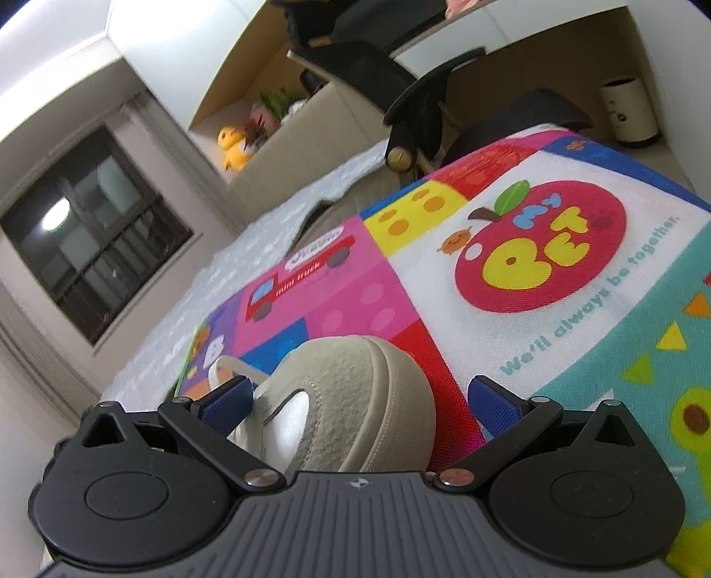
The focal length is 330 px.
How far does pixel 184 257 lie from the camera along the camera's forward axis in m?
2.61

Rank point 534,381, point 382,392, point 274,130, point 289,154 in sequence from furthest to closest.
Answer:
point 274,130
point 289,154
point 534,381
point 382,392

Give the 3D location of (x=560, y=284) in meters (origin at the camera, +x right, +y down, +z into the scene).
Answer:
(0.117, -0.011, 0.166)

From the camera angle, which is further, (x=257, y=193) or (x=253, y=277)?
(x=257, y=193)

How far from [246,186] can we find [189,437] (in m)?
2.20

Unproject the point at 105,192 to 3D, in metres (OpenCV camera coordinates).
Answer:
(-2.252, -0.989, 2.208)

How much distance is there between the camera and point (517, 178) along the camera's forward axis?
265 millimetres

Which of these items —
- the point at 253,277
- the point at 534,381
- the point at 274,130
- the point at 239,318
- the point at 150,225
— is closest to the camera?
the point at 534,381

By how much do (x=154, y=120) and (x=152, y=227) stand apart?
1.08 m

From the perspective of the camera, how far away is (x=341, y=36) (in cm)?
135.7

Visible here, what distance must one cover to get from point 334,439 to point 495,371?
9.6 cm

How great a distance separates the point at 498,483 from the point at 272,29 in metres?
2.09

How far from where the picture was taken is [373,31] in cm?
126.3

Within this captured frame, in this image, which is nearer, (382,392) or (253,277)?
(382,392)

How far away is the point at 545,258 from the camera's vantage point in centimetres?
18.6

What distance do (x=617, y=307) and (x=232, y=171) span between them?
2.41 metres

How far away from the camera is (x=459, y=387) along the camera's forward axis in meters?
0.17

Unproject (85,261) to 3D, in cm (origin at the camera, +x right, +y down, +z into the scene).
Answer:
(-230.1, -35.2, 207.9)

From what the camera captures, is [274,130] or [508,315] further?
[274,130]

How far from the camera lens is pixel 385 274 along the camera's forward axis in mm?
299

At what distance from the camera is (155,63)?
1534mm

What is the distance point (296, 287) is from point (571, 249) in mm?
283

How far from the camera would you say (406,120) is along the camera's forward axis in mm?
602
